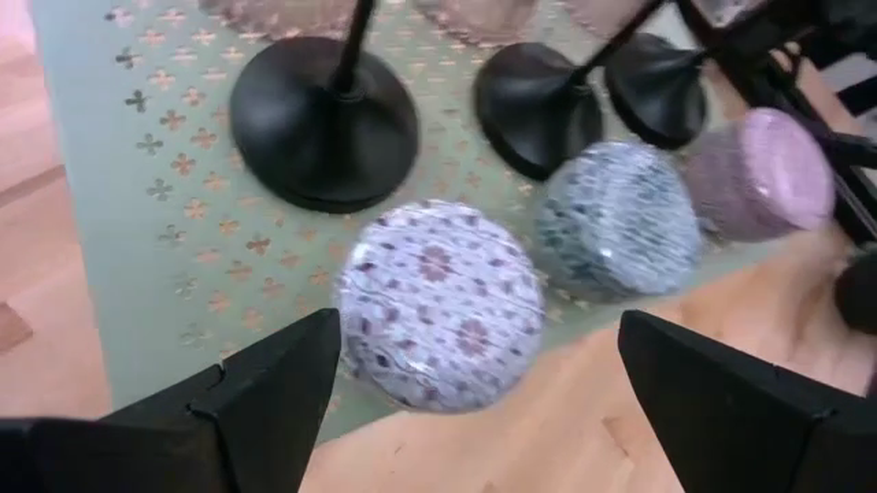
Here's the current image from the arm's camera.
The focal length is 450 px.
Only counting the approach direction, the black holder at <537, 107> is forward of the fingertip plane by five inches.
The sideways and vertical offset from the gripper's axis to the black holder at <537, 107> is one inch right and two inches up.
